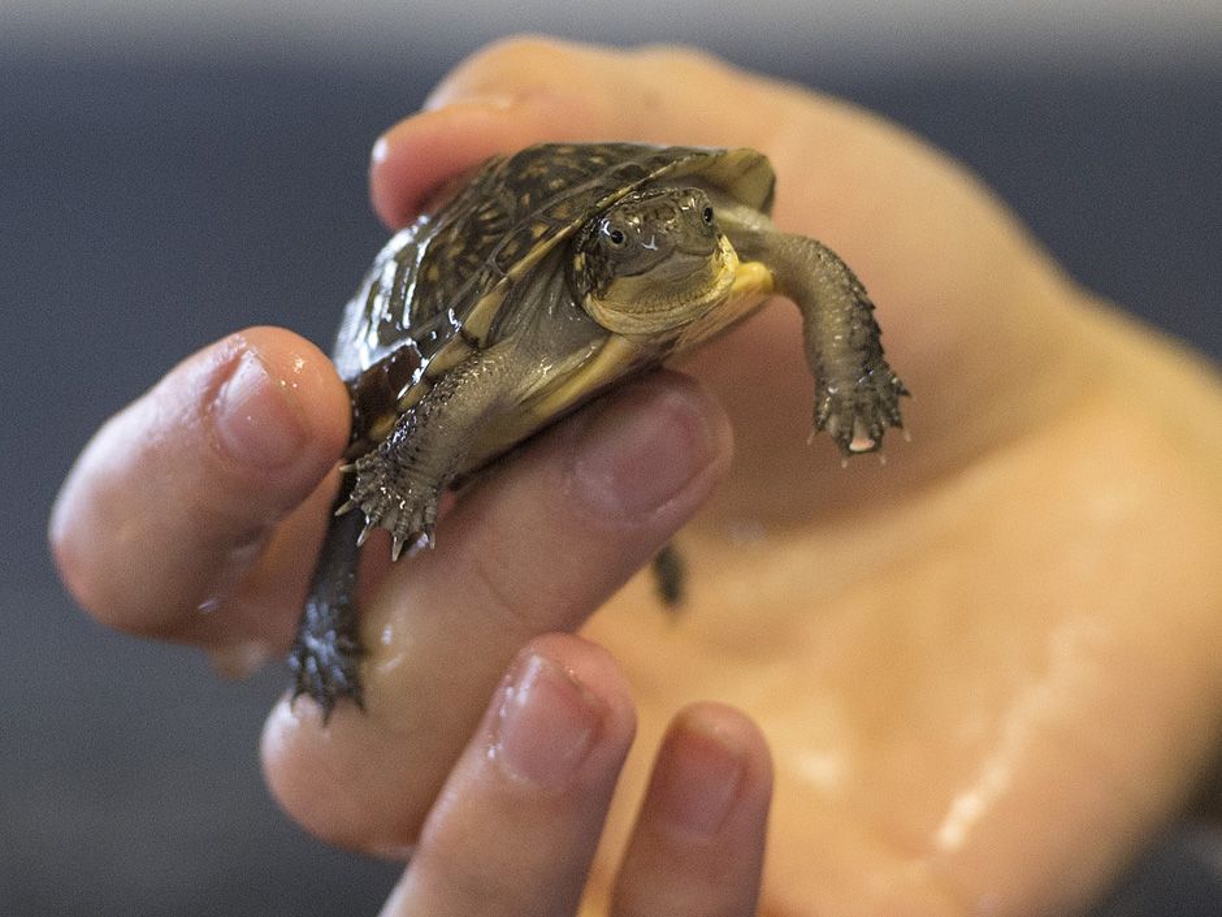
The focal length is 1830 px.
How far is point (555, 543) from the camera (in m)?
0.17
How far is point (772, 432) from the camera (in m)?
0.23
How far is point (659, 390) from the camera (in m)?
0.16
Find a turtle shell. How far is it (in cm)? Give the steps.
Location: (497, 252)
Opposite edges: (337, 362), (754, 151)
Size in the image = sqrt((754 - 337)^2 + (362 - 151)^2) = 467 px
Actual size: about 4.1 cm
Depth = focal length * actual size / size in the image = 1830 * 4.1 / 467 = 16.1 cm
